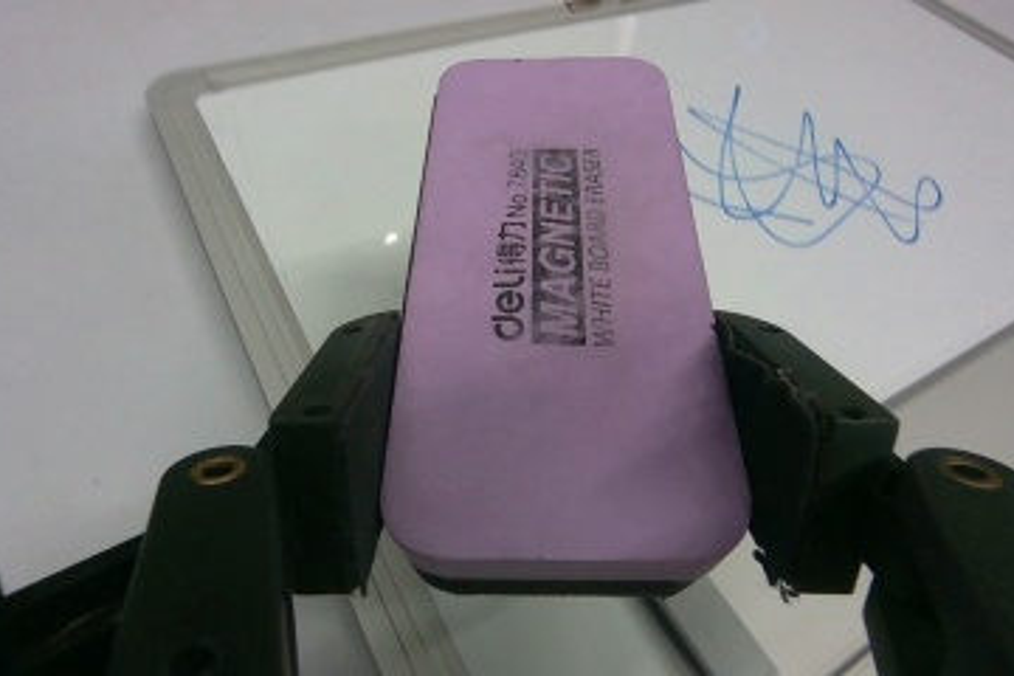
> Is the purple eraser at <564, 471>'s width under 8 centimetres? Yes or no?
yes
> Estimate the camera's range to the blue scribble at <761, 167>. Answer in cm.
26.1 centimetres
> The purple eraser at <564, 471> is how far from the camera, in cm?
8.0 centimetres
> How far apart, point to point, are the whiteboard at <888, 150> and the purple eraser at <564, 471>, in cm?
28.4 centimetres
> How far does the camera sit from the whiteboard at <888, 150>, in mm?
280 millimetres
